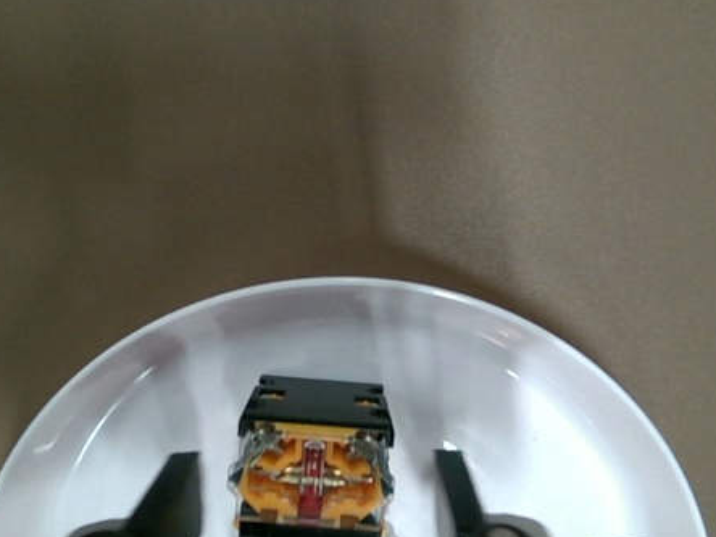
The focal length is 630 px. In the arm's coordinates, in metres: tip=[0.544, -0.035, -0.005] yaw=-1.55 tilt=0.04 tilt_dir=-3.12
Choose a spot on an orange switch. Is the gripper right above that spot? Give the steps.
Orange switch: at (313, 481)
Spot straight below the gripper: (315, 478)
Gap right in the picture ≈ 0.001 m
Gap up in the picture ≈ 0.013 m
Picture right, in the arm's axes = (cos(yaw), sin(yaw)) = (cos(-1.55), sin(-1.55)) = (0.021, -1.000)
Picture up, in the arm's axes = (-sin(yaw), cos(yaw)) = (1.000, 0.021)
Move = gap right × picture right + gap up × picture up = 0.001 × (0.021, -1.000) + 0.013 × (1.000, 0.021) = (0.013, -0.001) m
Target = tip + move = (0.544, -0.035) + (0.013, -0.001) = (0.557, -0.036) m
Length of the move = √(0.013² + (-0.001)²) = 0.013 m
Lined up (within 0.02 m)? 0.013 < 0.02, so yes
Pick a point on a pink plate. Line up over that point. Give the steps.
Pink plate: at (563, 460)
Spot straight below the gripper: (315, 478)
Gap right in the picture ≈ 0.064 m
Gap up in the picture ≈ 0.005 m
Picture right, in the arm's axes = (cos(yaw), sin(yaw)) = (cos(-1.55), sin(-1.55)) = (0.021, -1.000)
Picture up, in the arm's axes = (-sin(yaw), cos(yaw)) = (1.000, 0.021)
Move = gap right × picture right + gap up × picture up = 0.064 × (0.021, -1.000) + 0.005 × (1.000, 0.021) = (0.006, -0.064) m
Target = tip + move = (0.544, -0.035) + (0.006, -0.064) = (0.550, -0.099) m
Length of the move = √(0.006² + (-0.064)²) = 0.064 m
Lined up before moving (within 0.02 m)? 0.064 ≥ 0.02, so no
